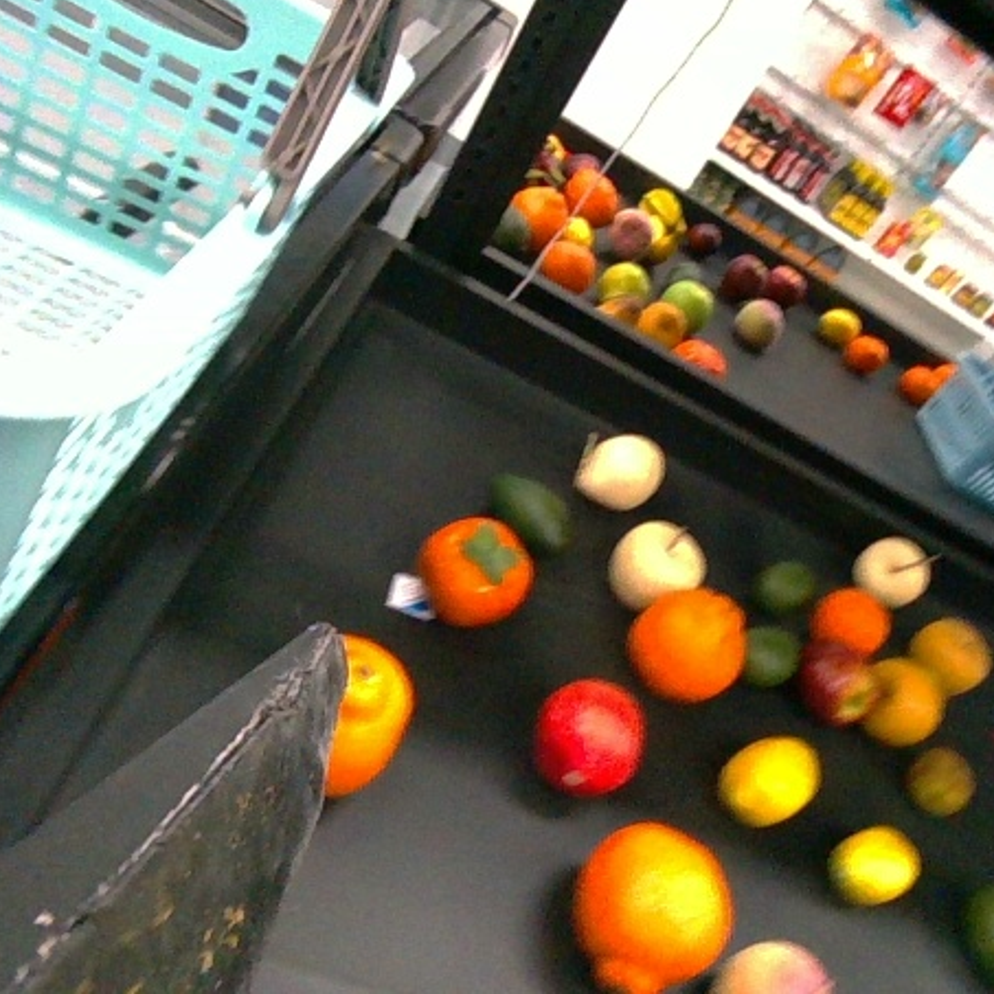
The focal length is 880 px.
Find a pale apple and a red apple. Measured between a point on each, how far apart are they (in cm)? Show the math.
Pale apple: pixel (654, 560), depth: about 79.5 cm
Red apple: pixel (837, 681), depth: about 83.5 cm
Offset in the image plane: about 21.3 cm
Depth offset = 83.5 - 79.5 = 4.0 cm
Straight-line distance = sqrt(offset in the image plane^2 + depth offset^2) = sqrt(21.3^2 + 4.0^2) = 21.7 cm
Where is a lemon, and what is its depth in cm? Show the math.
Location: (769, 780)
Edges: (734, 815), (807, 742)
Apparent size = sqrt((807 - 734)^2 + (815 - 742)^2) = 103 px
Physical size: about 8.5 cm
Distance from the camera = focal length * physical size / apparent size = 880 * 8.5 / 103 = 72.6 cm
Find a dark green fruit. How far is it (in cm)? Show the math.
Location: (538, 516)
Edges: (498, 477), (566, 545)
Apparent size = sqrt((566 - 498)^2 + (545 - 477)^2) = 96 px
Physical size: about 8.7 cm
Distance from the camera = focal length * physical size / apparent size = 880 * 8.7 / 96 = 79.7 cm
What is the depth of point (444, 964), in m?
0.502
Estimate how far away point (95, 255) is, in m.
0.507
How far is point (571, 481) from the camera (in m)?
0.905
